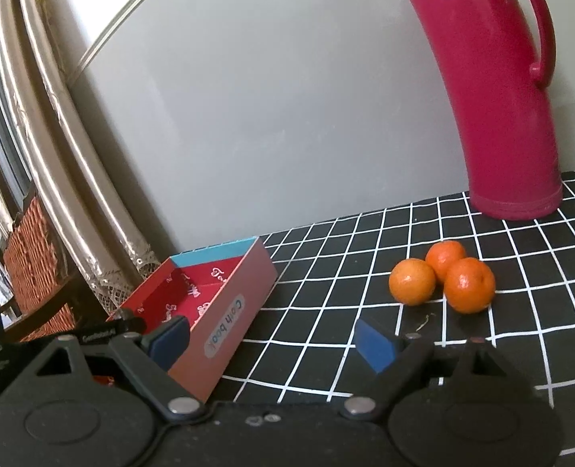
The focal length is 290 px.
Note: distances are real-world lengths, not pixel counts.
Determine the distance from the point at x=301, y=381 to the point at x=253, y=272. 5.6 inches
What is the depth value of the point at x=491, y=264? 8.9 inches, roughly.
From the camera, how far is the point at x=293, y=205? It's about 20.5 inches away.
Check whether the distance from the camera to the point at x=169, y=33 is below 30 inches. yes
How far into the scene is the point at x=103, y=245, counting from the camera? Estimated at 24.2 inches.
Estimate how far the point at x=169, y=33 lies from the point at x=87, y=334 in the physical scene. approx 20.5 inches
